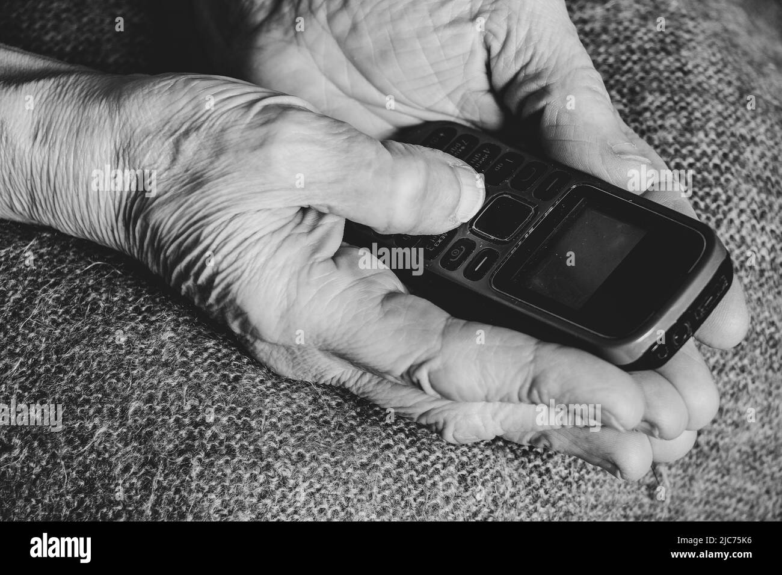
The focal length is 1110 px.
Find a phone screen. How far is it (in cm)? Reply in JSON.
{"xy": [579, 257], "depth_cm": 29.6}
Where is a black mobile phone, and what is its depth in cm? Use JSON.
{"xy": [563, 257], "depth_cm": 29.7}
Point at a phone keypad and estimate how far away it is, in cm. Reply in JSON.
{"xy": [495, 209], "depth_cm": 31.1}
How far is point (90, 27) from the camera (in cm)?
37.7
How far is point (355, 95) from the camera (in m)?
0.35
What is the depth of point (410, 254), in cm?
30.7
